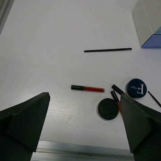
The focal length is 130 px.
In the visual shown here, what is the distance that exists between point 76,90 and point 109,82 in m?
0.109

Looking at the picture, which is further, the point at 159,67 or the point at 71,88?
the point at 159,67

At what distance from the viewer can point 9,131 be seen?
0.080 meters

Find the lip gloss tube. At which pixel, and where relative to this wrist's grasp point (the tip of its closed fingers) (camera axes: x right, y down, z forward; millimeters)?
[87, 89], offset (19, 8, 254)

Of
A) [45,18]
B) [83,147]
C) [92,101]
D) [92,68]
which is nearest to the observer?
[83,147]

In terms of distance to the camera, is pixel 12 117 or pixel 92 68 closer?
pixel 12 117

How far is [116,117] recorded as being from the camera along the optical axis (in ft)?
1.282

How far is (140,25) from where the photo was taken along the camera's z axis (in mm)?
478

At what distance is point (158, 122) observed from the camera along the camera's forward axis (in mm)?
66

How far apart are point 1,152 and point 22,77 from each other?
356 mm

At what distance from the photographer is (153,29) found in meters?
0.410

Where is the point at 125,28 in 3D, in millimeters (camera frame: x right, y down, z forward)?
(173, -203, 501)

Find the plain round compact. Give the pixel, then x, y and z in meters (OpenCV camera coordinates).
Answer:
[107,109], at (0.078, 0.082, 0.369)

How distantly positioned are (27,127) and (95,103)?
1.022ft

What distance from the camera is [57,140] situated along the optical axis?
0.359 m

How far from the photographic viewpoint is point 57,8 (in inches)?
19.64

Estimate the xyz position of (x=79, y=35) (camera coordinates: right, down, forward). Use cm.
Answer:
(-0.4, -15.8, 46.9)

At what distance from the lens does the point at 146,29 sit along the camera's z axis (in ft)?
1.450

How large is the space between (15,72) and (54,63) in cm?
11.9
